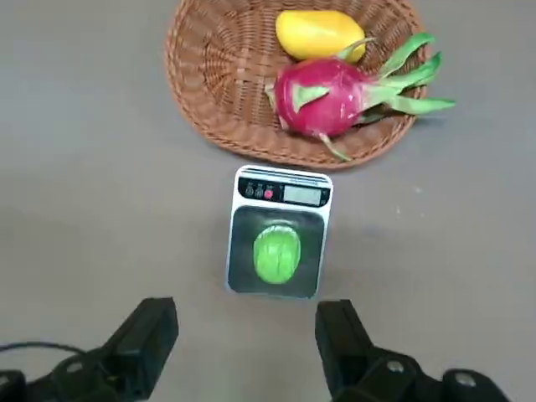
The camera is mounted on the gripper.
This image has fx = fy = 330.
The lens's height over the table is 50.4 centimetres.
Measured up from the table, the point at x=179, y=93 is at 6.2 centimetres.
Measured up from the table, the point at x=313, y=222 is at 2.3 centimetres.
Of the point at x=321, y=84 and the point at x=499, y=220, the point at x=321, y=84 is higher.
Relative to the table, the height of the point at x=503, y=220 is 0.0 centimetres.
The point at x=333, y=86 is 12.0 centimetres above the table.
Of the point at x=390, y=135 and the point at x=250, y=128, the point at x=390, y=135 is higher.
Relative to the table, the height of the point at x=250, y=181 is 1.8 centimetres.
